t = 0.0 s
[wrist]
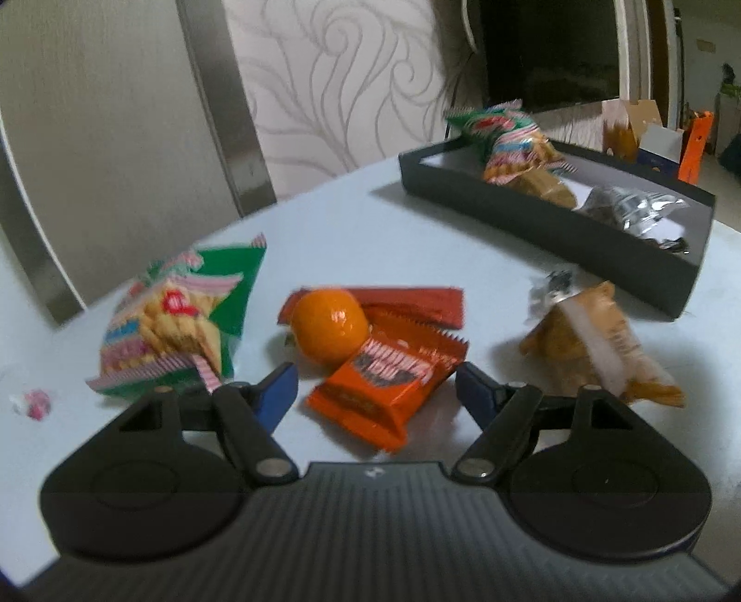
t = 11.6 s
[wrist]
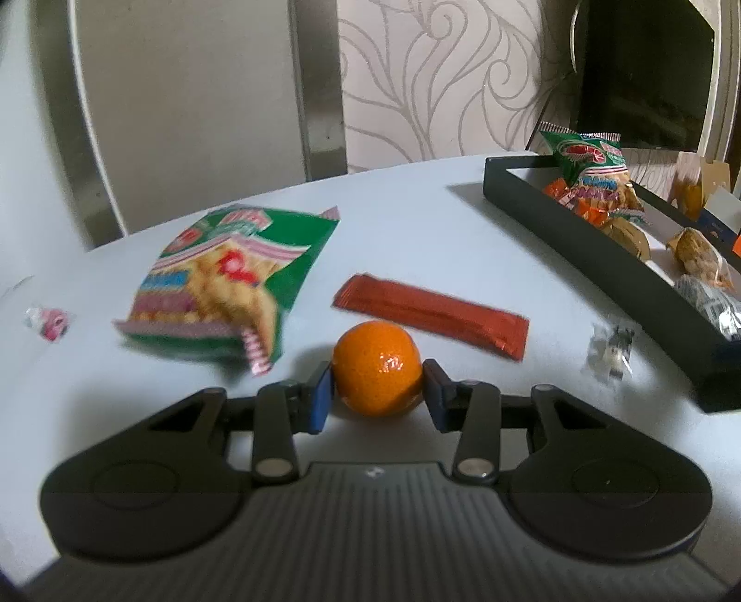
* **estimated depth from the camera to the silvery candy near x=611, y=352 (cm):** 17
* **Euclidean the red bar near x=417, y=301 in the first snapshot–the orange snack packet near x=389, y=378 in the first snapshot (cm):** 6
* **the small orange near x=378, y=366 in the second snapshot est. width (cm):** 3
